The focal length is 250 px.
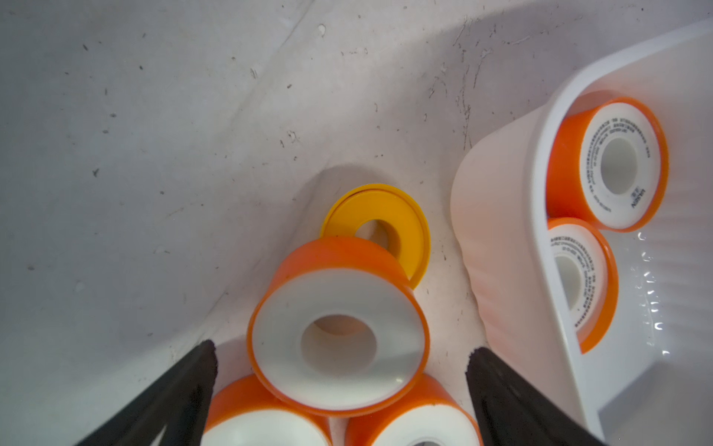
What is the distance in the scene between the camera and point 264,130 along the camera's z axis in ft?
0.412

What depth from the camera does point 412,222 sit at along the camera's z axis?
12.6 cm

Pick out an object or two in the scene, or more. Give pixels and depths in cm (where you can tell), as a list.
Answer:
- flat yellow spool (375, 227)
- tilted orange spool (339, 336)
- storage box (497, 246): 10.7 cm

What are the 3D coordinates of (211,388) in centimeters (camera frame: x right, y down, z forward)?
(-5.1, 5.8, 9.1)

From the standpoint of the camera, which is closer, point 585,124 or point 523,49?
point 585,124

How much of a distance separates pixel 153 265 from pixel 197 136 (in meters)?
0.060

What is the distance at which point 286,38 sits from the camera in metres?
0.127

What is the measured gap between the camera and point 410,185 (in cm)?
14.3

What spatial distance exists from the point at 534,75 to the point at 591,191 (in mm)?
77

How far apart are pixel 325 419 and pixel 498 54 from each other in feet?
0.707

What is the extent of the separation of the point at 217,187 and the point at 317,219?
0.166 feet

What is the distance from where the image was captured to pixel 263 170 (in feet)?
0.413

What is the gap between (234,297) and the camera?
125 mm

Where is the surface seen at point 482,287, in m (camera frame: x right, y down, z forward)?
(0.070, 0.034, 0.133)

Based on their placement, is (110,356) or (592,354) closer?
(110,356)

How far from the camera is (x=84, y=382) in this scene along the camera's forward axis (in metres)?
0.111

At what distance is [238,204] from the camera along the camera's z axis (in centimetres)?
12.4

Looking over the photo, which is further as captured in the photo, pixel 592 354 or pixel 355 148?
pixel 592 354
